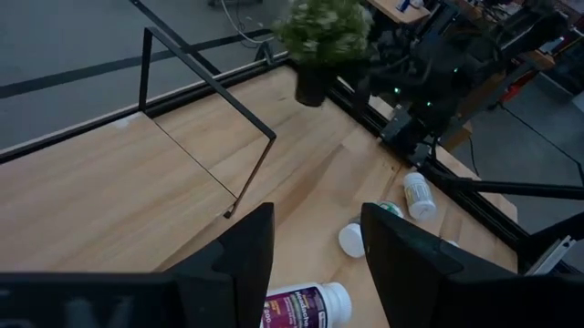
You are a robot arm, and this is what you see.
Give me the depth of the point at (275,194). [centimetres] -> 49.6cm
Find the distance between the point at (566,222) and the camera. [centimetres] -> 61.3cm
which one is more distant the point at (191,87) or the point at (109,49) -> the point at (109,49)
